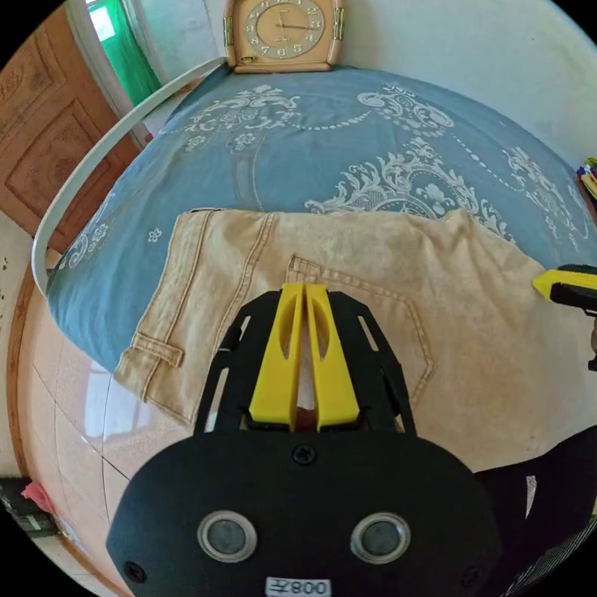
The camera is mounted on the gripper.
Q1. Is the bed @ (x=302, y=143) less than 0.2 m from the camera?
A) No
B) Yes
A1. A

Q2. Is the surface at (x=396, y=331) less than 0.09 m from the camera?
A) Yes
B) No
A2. B

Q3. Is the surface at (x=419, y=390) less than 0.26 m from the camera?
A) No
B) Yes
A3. B

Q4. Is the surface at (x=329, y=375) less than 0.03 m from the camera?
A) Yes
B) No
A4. B

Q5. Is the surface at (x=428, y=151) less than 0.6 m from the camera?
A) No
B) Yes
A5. B

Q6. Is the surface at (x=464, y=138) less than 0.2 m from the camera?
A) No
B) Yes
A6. A

